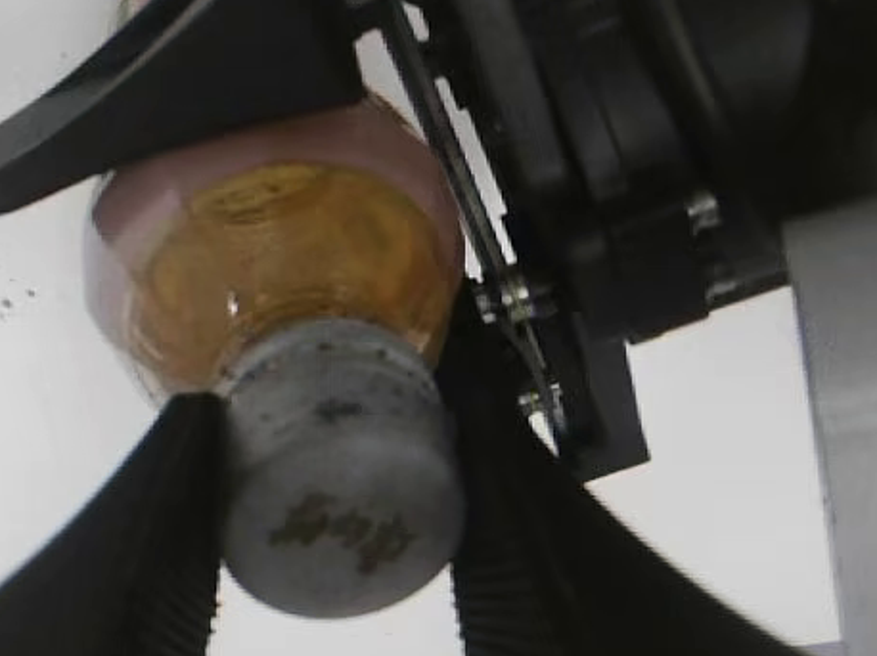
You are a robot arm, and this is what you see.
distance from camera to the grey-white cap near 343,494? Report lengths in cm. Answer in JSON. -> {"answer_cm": 10.1}
